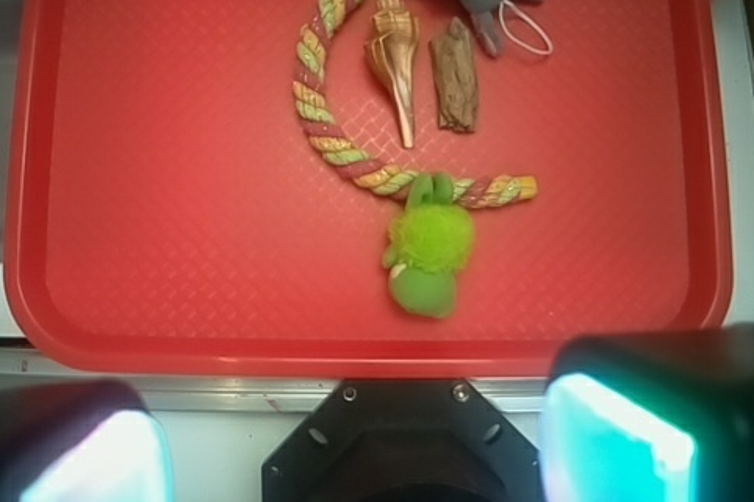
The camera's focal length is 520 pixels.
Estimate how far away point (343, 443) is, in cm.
26.9
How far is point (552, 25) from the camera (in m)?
0.308
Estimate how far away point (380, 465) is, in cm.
22.9
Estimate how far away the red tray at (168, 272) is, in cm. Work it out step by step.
Actual size ~ 41.2 cm
Edges: (14, 121), (720, 121)
Apparent size = 720 - 14 = 706 px
Depth = focal length * actual size / apparent size = 520 * 41.2 / 706 = 30.3 cm
